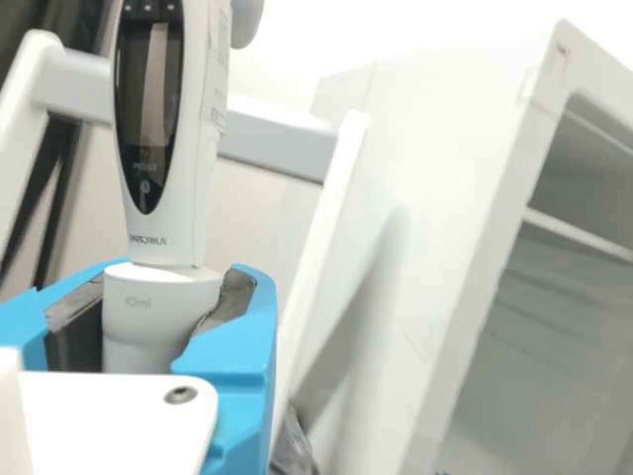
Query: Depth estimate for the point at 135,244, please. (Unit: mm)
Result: Close to 102 mm.
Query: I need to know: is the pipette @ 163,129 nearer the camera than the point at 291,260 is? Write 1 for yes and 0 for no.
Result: 1
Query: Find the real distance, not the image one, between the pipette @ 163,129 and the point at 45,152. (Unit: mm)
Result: Somewhere around 1264 mm.
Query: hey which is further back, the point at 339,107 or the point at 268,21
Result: It would be the point at 268,21.
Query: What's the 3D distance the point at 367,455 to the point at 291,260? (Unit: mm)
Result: Close to 254 mm.
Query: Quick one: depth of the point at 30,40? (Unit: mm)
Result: The camera is 355 mm from the point at 30,40.
